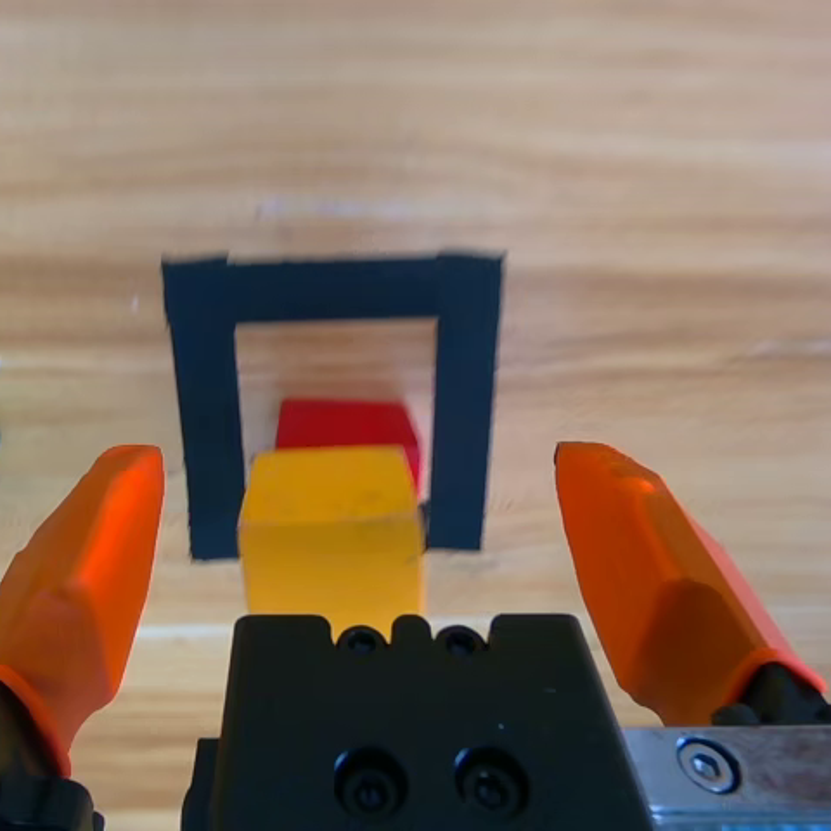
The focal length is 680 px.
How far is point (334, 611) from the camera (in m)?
0.151
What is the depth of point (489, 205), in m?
0.199
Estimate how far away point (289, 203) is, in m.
0.197
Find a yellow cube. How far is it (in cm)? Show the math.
Position in the image: (328, 527)
Edge pixels: (239, 541), (423, 541)
Size in the image = 423 - 239 = 184 px
Real size ≈ 3.9 cm
Depth = focal length * real size / size in the image = 680 * 3.9 / 184 = 14.4 cm
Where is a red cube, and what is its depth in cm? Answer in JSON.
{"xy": [312, 423], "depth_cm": 20.4}
